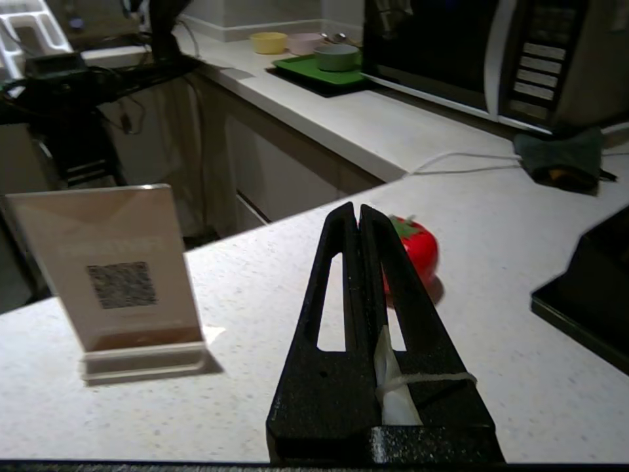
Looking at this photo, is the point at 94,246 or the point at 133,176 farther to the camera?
the point at 133,176

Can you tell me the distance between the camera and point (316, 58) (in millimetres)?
1086

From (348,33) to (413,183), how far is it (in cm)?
111.1

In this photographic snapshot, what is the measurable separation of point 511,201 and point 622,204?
150mm

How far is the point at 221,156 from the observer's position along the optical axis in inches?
58.80

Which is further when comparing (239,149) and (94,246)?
(239,149)

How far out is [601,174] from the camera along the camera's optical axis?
622 mm

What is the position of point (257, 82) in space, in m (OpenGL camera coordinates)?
(-0.143, 0.391, -1.090)

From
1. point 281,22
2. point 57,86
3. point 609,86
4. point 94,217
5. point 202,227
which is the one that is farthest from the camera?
point 202,227

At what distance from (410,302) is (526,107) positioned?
71.1cm

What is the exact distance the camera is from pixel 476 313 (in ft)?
1.329

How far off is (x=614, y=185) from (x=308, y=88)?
2.203 ft

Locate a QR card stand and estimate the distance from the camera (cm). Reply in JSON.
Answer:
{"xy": [111, 275], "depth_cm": 32.1}

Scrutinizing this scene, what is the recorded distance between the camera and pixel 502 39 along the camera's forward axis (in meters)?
0.663

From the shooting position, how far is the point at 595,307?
35.5 cm

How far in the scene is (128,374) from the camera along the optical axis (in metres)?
0.351

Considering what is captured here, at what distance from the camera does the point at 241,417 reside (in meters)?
0.320

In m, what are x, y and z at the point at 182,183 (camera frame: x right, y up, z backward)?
(-0.554, 0.221, -1.810)
